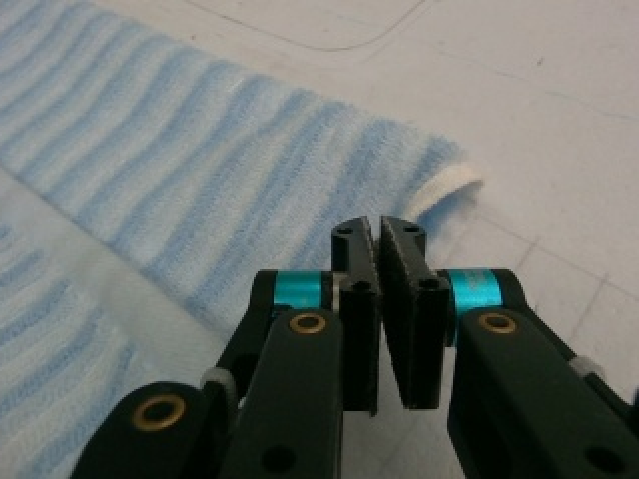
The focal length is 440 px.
Prompt: Estimate the distance that separates point (308,208) and point (420,300).
[a] 347 mm
[b] 107 mm
[c] 193 mm
[d] 59 mm
Response: d

Prompt: Could you tell me how far apart point (422,262) and point (186,282) really are?
[a] 387 mm
[b] 851 mm
[c] 176 mm
[d] 80 mm
Response: d

Prompt: Does point (186,282) appear closer to the camera than point (420,300) in this picture?
[a] No
[b] Yes
Response: a

Prompt: Compute the norm of the vector from point (482,126) to point (32,72).
[a] 199 mm
[b] 401 mm
[c] 283 mm
[d] 569 mm
Response: a

